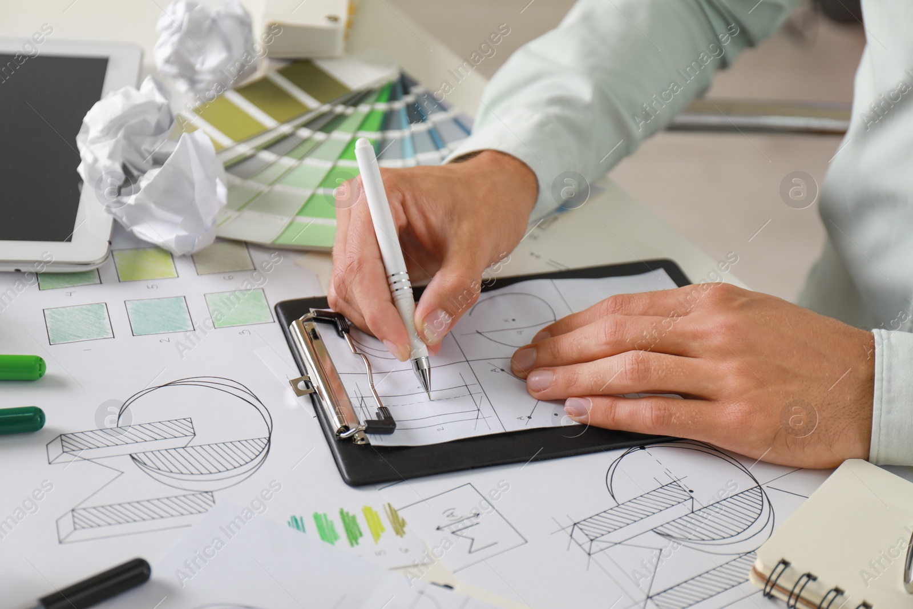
<question>What width must the gripper clear to close on the white pen? Measure in cm. Just the number.</question>
<answer>1.0</answer>
<question>The technical drawing sketch at (474,363) — depth? Measure in cm. Just the number.</question>
<answer>54.4</answer>
<question>What's the real length of the black clipboard at (480,446), longest dimension? Measure in cm. Just the number.</question>
<answer>18.5</answer>
<question>Hey, how wide's the crumpled paper ball at (150,169)? Measure in cm. Just the number.</question>
<answer>6.8</answer>
<question>Which one is farther, camera-wise: the crumpled paper ball at (150,169) or the black clipboard at (480,446)?</question>
<answer>crumpled paper ball</answer>
